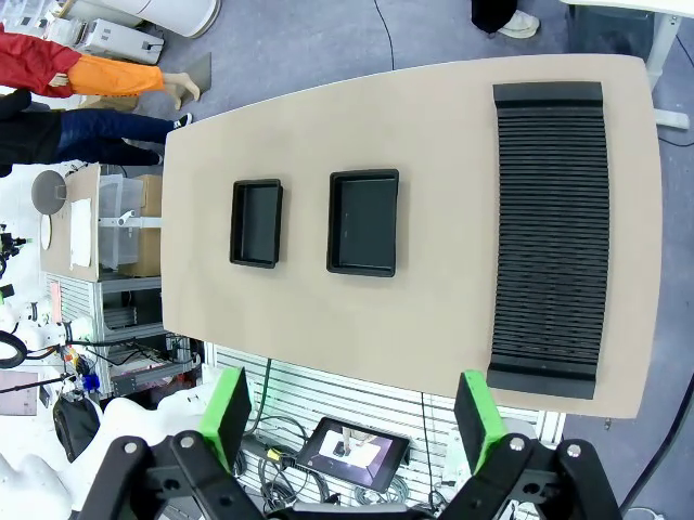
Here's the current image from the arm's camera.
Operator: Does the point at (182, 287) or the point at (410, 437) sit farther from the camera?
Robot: the point at (182, 287)
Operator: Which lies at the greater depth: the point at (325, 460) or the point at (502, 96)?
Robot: the point at (325, 460)
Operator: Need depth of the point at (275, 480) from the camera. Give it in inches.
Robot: 41.8 inches
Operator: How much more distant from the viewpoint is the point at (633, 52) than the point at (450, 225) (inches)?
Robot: 12.6 inches
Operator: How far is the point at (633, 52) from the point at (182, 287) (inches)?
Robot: 67.9 inches
